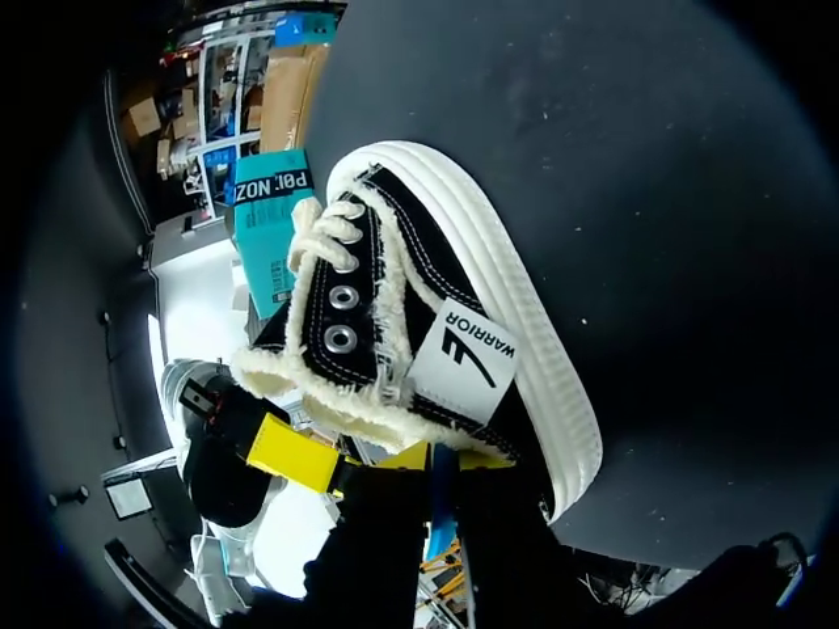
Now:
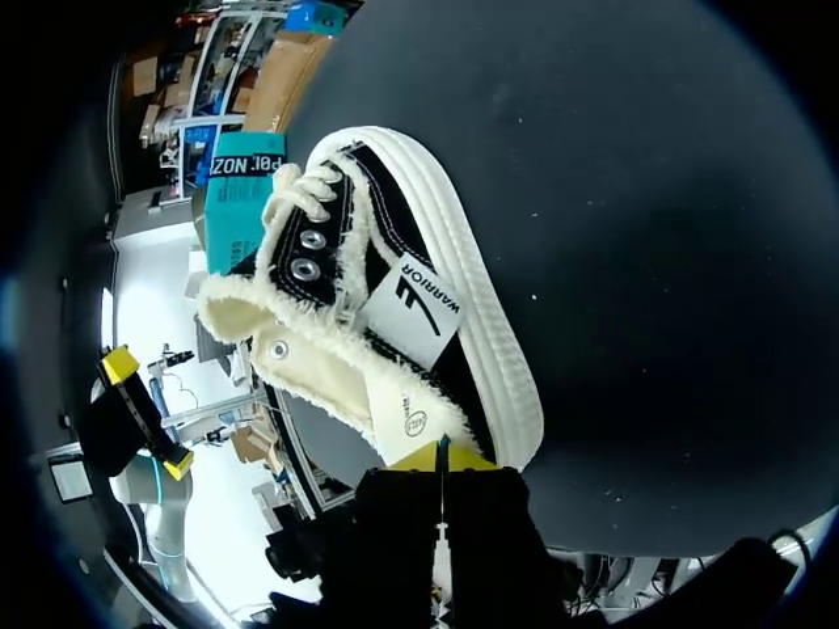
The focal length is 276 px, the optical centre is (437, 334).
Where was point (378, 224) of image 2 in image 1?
[413, 262]
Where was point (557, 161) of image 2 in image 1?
[596, 164]
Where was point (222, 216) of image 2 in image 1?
[254, 240]
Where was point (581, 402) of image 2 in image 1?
[633, 427]
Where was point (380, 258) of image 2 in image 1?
[422, 303]
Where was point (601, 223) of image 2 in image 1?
[652, 238]
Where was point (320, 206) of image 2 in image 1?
[346, 251]
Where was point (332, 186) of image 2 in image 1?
[356, 223]
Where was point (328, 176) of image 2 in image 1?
[349, 211]
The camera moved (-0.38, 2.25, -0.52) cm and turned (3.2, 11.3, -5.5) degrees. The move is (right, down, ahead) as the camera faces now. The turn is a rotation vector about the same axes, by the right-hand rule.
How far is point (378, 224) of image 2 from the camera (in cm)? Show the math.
Same point in image 1: (413, 262)
Lens distortion: too large to triangulate
Depth by eye ≈ 11.7 cm
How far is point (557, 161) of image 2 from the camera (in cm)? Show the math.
Same point in image 1: (596, 164)
Lens distortion: too large to triangulate
Depth by eye ≈ 9.7 cm
